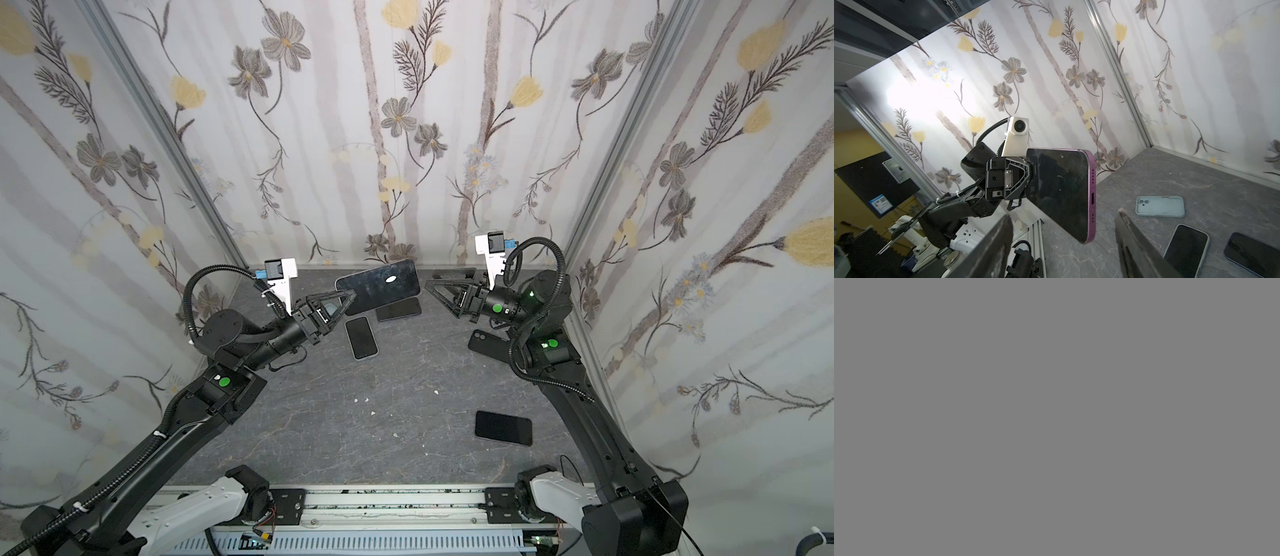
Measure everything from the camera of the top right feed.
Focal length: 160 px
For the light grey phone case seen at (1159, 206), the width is 72 millimeters.
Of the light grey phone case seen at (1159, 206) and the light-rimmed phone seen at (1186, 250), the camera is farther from the light grey phone case.
